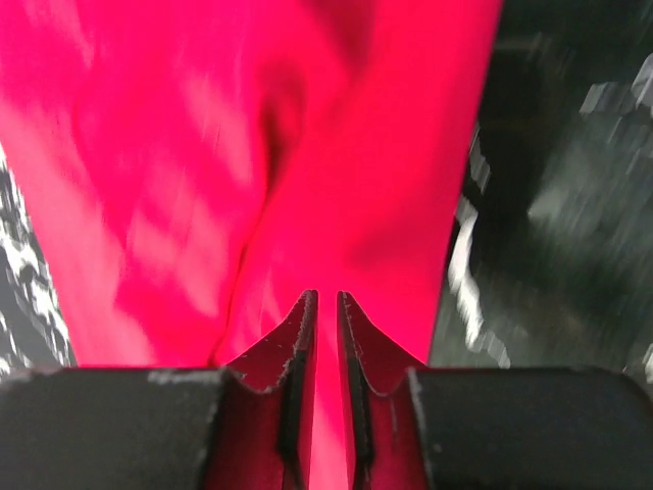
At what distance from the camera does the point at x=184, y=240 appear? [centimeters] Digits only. 18.7
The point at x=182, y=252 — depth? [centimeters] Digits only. 18.9
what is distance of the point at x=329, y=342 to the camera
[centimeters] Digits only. 17.5
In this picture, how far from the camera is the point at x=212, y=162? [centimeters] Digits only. 16.5
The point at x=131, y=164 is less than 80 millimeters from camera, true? No
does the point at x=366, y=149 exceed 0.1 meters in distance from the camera Yes
